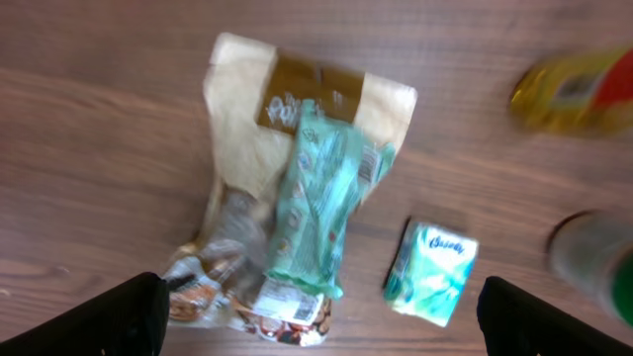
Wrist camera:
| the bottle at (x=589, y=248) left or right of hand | Right. |
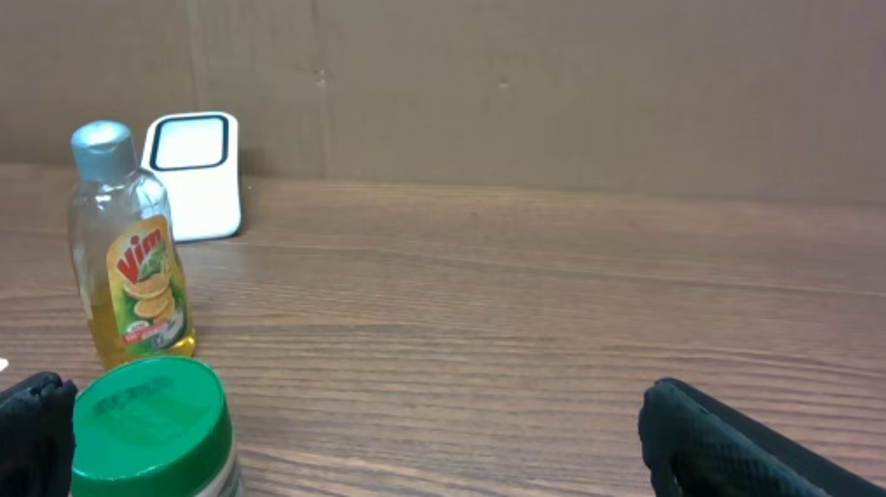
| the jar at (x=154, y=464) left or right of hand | Left. |
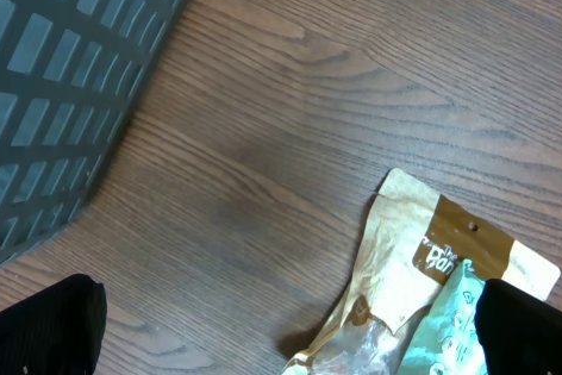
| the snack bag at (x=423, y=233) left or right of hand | Right. |
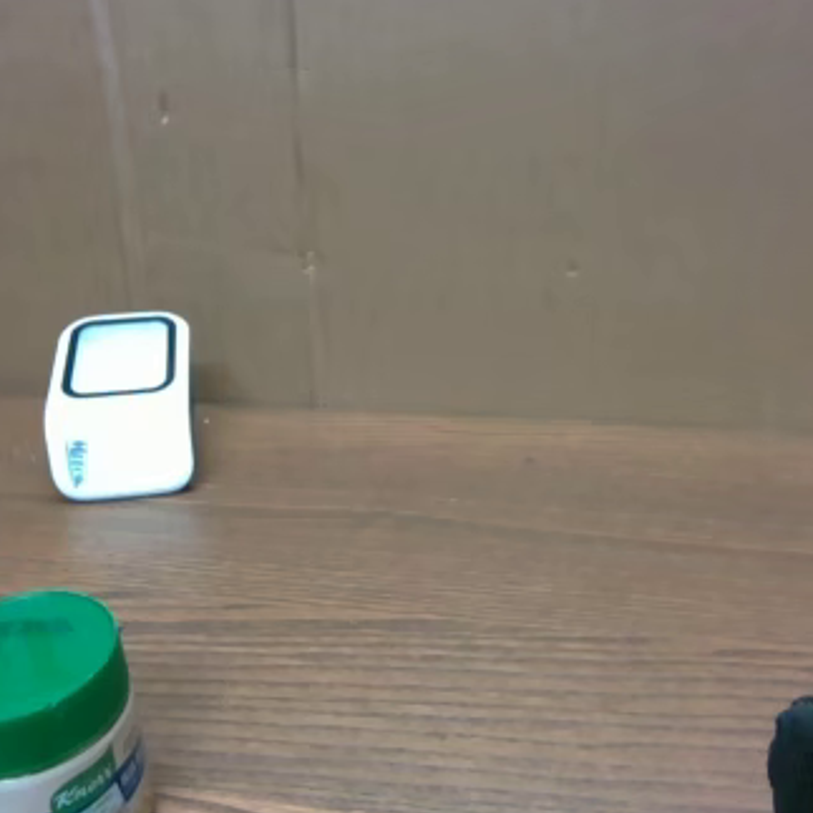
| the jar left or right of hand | Left. |
